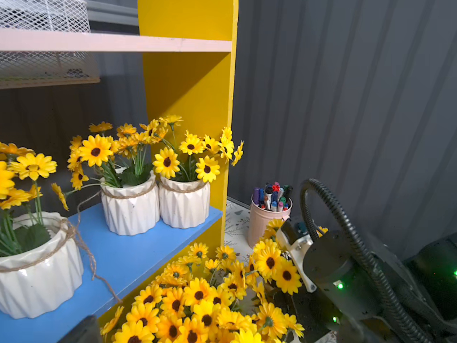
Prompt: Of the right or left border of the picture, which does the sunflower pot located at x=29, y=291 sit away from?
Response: right

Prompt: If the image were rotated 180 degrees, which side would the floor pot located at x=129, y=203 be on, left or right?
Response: right

